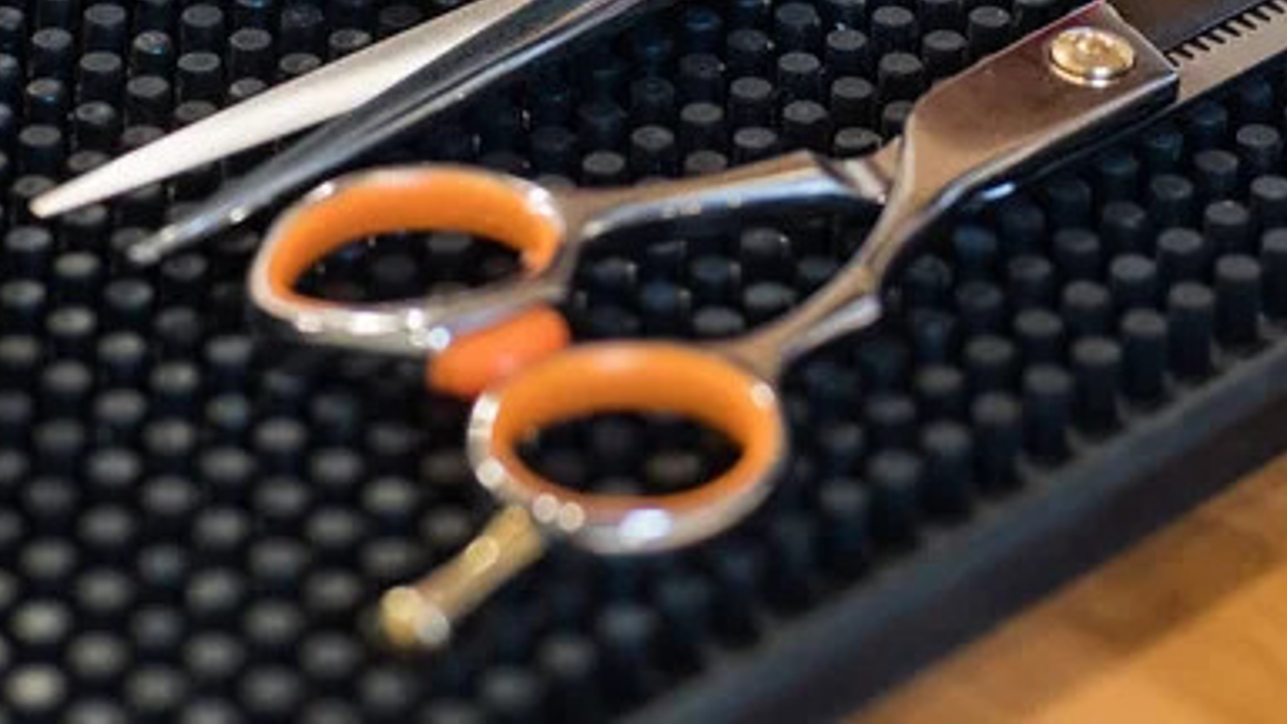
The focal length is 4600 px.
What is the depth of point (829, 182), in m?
0.404
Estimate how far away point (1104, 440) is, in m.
0.393
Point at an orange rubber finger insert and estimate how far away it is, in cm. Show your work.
Position in the image: (410, 212)
Edge pixels: (273, 232), (547, 206)
Span in pixels = √((547 − 273)² + (232 − 206)²) = 275 px
Physical span ≈ 2.4 cm
Distance from the camera = focal length × physical span / span in pixels = 4600 × 2.4 / 275 = 40.1 cm
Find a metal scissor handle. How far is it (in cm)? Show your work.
Position in the image: (517, 226)
Edge pixels: (256, 299), (886, 172)
Span in pixels = √((886 − 256)² + (299 − 172)²) = 643 px
Physical span ≈ 5.5 cm
Distance from the camera = focal length × physical span / span in pixels = 4600 × 5.5 / 643 = 39.3 cm
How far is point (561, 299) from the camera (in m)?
0.392
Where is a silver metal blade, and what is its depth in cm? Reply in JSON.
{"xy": [296, 98], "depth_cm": 41.2}
